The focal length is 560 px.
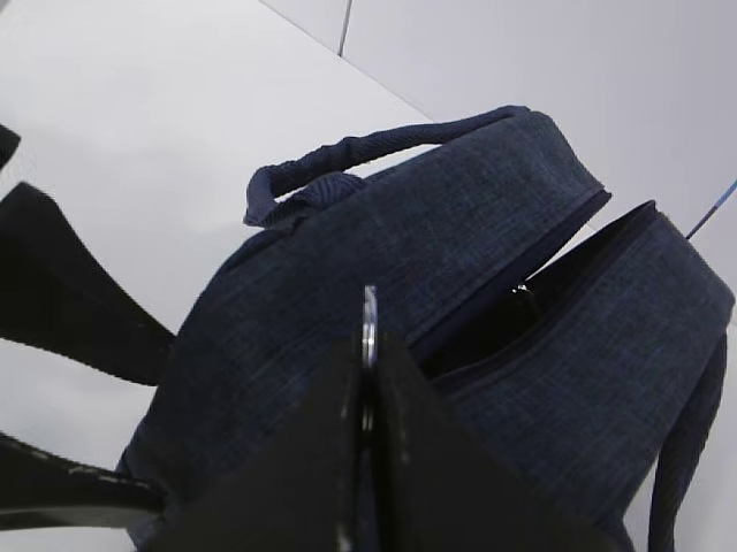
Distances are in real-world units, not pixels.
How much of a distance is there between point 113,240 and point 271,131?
194 millimetres

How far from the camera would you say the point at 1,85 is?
19.59 inches

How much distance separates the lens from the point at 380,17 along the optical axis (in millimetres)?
609

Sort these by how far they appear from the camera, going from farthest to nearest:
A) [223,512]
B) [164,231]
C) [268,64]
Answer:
[268,64] → [164,231] → [223,512]

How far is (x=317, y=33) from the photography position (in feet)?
2.25

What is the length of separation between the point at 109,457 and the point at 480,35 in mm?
465

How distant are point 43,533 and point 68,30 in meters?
0.49

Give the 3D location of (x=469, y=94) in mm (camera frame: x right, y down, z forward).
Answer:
(101, -165, 585)

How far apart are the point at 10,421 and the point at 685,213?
1.715 feet

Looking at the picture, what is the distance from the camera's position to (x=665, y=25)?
432 millimetres

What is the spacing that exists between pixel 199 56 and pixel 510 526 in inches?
24.47

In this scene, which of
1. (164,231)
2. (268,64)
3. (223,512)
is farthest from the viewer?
(268,64)

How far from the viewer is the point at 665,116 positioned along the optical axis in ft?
1.53

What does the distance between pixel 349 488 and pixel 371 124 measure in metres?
0.55

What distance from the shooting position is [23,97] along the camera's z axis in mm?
493

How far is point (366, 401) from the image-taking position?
10.4 cm

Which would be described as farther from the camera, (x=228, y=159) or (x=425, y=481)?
(x=228, y=159)

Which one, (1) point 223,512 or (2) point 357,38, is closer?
(1) point 223,512

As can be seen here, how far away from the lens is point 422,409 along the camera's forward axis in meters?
0.09

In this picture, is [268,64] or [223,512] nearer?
[223,512]

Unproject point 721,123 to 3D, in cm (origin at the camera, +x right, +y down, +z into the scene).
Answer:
(27.1, -10.2, 44.1)

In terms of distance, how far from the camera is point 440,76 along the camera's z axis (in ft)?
1.96

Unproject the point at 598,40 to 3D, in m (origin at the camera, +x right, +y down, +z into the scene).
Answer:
(0.188, -0.177, 0.472)
